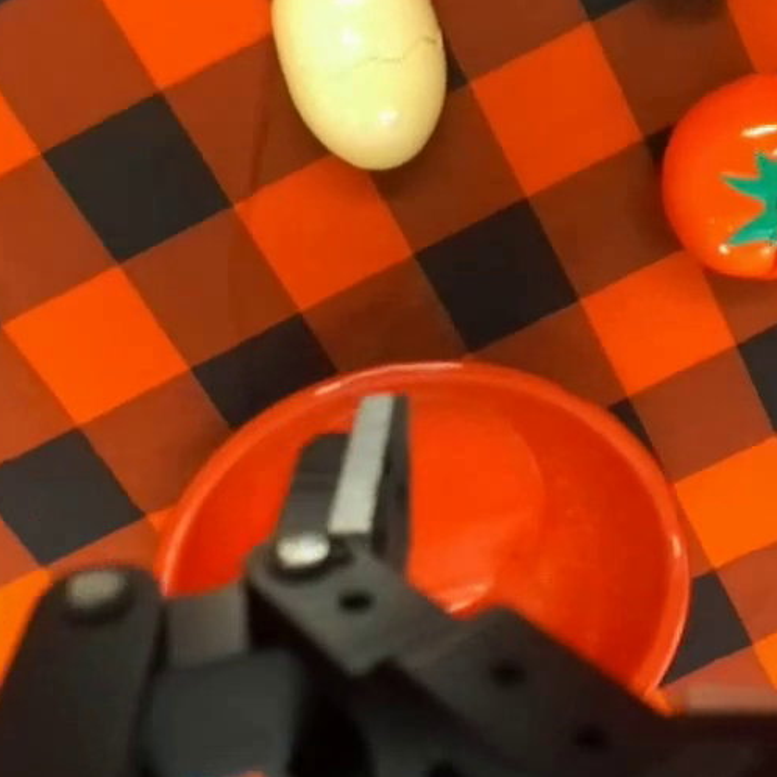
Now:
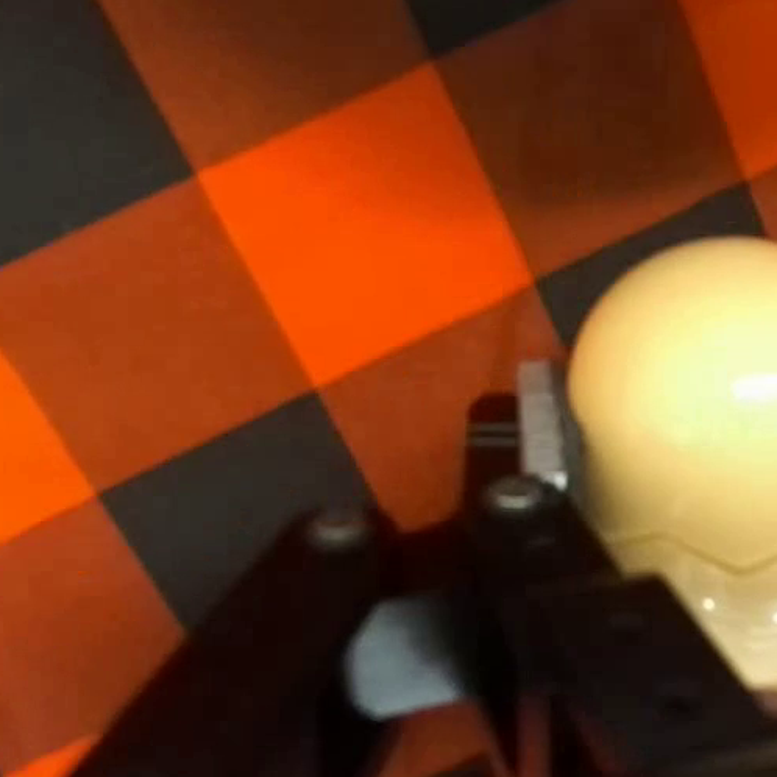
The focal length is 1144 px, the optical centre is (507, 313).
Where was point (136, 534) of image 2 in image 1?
[63, 177]
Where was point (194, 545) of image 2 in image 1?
[100, 185]
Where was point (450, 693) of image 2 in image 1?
on the gripper
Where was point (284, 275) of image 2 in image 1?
[136, 22]
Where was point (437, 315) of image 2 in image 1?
[228, 46]
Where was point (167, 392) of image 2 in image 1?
[76, 92]
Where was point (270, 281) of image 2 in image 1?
[129, 25]
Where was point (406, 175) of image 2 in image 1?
out of view
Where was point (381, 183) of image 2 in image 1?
out of view
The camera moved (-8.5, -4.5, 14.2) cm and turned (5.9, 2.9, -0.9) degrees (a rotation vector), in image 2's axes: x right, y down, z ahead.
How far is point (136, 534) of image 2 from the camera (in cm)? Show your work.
Same point in image 1: (63, 177)
Lens distortion: small
Without the rotation = (63, 177) rotated by (-5.9, -2.9, 0.9) degrees = (0, 286)
Parallax in y = 286 − 534 = -248 px
Pixels from centre = 286 − 313 = -27 px
Depth = (focal length × move down − pixels from centre × move ahead) / parallax = (1144 × (-4.5) − (-27) × 14.2) / (-248) = (-5148 − (-383.4)) / (-248) = -4764.6 / (-248) = 19.2 cm
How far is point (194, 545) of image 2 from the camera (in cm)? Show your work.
Same point in image 1: (100, 185)
Lens distortion: small
Without the rotation = (100, 185) rotated by (-5.9, -2.9, 0.9) degrees = (38, 295)
Parallax in y = 295 − 545 = -250 px
Pixels from centre = 295 − 313 = -18 px
Depth = (focal length × move down − pixels from centre × move ahead) / parallax = (1144 × (-4.5) − (-18) × 14.2) / (-250) = (-5148 − (-255.6)) / (-250) = -4892.4 / (-250) = 19.6 cm
